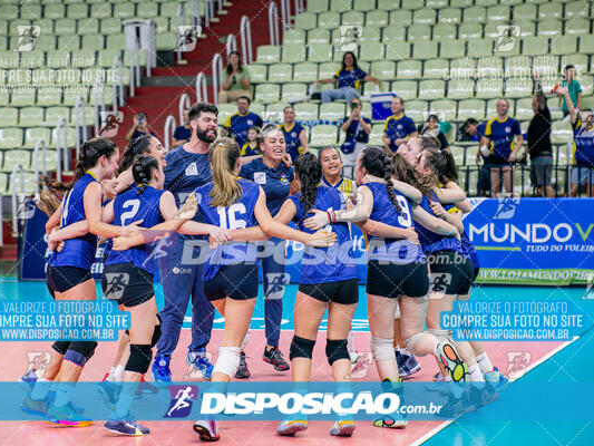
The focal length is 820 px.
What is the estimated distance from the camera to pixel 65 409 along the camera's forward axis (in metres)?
5.27

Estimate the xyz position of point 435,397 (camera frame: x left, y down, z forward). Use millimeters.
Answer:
(-1013, 1278, 6046)

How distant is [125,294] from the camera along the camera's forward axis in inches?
201

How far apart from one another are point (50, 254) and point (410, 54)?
12.2m

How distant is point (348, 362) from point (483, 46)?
39.1 ft

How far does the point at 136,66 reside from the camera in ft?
59.5

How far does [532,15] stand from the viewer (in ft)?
54.6

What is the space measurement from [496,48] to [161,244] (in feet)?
36.3

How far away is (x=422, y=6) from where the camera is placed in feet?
57.9

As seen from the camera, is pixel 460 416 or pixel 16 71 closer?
pixel 460 416

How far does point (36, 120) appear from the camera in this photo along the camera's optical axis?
16847mm

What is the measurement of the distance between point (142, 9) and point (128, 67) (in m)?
1.85

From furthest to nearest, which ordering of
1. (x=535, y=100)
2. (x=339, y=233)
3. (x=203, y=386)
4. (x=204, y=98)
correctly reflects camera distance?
(x=204, y=98)
(x=535, y=100)
(x=203, y=386)
(x=339, y=233)

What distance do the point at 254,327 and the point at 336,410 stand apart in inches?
176

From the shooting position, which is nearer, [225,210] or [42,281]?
[225,210]

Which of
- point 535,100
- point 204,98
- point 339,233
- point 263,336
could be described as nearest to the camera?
point 339,233

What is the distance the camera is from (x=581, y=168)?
40.4 ft

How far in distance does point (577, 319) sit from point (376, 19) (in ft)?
32.5

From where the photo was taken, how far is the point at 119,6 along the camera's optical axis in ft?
63.5

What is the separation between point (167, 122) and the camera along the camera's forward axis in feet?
48.4

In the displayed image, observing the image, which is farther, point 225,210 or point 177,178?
point 177,178

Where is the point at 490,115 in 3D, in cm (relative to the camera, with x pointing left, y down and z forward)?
(-344, -191, 1465)

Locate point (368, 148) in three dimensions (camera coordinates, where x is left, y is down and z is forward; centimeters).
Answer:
(-47, -49, 543)
